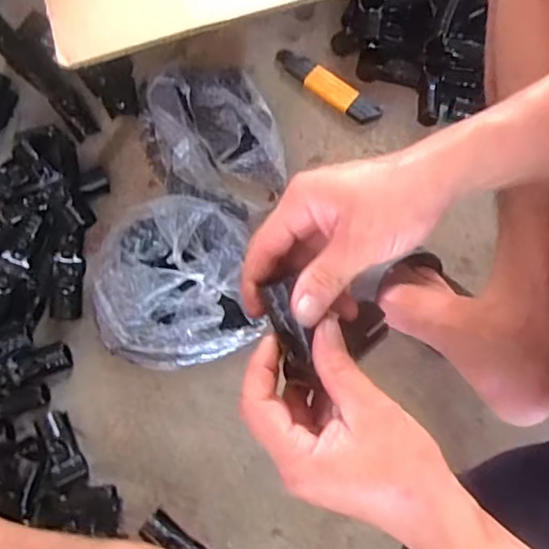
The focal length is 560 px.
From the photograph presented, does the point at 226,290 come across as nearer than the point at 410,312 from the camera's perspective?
No

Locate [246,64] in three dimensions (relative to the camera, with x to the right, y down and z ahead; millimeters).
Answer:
(-38, -284, 759)

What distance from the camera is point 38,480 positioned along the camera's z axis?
2.031 ft

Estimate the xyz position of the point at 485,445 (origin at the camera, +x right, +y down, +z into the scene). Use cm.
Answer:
(23.9, 19.4, 63.2)

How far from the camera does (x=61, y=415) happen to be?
64.0 centimetres

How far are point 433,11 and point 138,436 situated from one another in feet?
2.051

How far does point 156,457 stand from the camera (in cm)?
63.3

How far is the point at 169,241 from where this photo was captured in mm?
637

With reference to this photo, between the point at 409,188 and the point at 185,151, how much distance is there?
0.383m

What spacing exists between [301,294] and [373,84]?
1.565 ft

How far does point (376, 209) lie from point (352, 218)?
1.5cm

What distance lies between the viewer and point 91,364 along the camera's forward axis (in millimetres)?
658

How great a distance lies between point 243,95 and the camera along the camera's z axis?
716 millimetres

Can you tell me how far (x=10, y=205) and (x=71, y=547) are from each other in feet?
1.389

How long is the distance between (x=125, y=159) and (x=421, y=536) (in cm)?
57.4

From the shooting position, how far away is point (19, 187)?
0.696 m

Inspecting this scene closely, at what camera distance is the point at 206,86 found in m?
0.712

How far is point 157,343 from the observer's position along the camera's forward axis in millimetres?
626

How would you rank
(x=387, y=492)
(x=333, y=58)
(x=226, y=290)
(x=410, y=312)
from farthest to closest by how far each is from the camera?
1. (x=333, y=58)
2. (x=226, y=290)
3. (x=410, y=312)
4. (x=387, y=492)

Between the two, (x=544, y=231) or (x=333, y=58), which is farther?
(x=333, y=58)

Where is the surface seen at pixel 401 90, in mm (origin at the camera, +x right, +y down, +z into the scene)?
(163, -235, 718)

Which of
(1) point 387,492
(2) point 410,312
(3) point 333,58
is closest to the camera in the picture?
(1) point 387,492

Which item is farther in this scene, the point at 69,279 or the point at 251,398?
the point at 69,279
